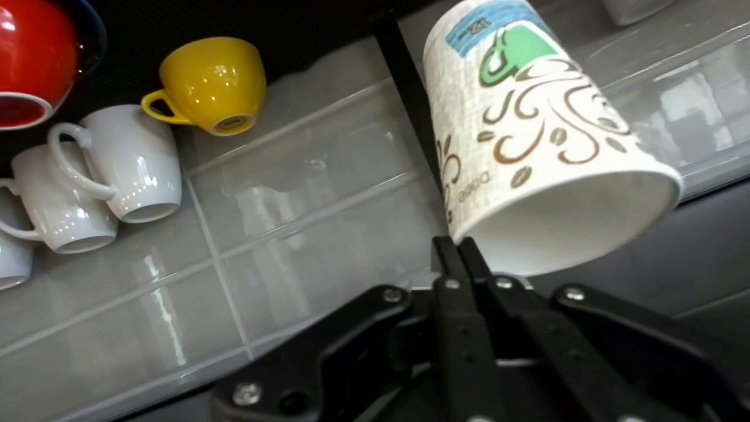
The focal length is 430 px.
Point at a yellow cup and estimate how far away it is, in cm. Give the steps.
Position in the image: (212, 75)
Edges: (196, 125), (218, 37)
Span in pixels = sqrt((218 - 196)**2 + (125 - 37)**2) = 91 px
Physical span ~ 8.1 cm
Distance = focal length * physical span / span in pixels = 430 * 8.1 / 91 = 38.3 cm
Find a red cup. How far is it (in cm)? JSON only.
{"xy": [37, 31], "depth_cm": 24.3}
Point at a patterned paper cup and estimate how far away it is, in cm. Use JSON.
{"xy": [511, 162], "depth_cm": 14.8}
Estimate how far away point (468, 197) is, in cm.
15.8
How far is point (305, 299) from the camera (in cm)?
46.8
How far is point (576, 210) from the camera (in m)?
0.191
